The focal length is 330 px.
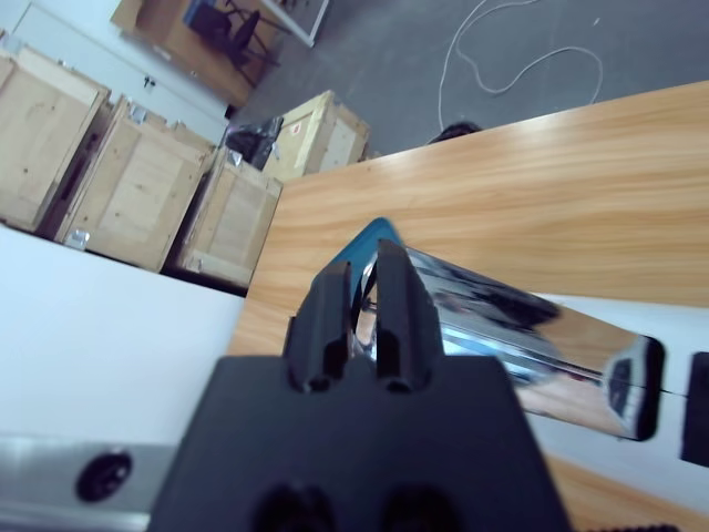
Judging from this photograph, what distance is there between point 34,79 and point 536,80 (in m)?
1.707

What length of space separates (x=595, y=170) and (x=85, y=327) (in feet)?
3.303

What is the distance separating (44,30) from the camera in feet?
9.208

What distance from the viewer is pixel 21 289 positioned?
2.179ft

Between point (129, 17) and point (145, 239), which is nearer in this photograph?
point (145, 239)

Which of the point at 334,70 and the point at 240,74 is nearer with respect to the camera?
the point at 334,70

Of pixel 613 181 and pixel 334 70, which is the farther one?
pixel 334 70

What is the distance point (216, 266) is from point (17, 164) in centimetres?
53.9

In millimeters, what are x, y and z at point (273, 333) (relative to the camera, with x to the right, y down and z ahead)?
(-212, 123, 777)

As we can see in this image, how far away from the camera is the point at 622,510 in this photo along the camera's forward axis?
11.62 inches

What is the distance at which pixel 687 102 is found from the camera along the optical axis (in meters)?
0.357

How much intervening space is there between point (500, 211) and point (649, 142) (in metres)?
0.179

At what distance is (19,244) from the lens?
2.169 ft

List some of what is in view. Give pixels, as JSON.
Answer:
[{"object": "shiny lever", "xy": [634, 386]}]

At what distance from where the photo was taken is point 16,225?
76.4cm

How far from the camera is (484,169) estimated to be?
517 mm

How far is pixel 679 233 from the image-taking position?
1.086 ft

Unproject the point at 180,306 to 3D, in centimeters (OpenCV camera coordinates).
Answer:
(-48.2, 6.7, 86.7)
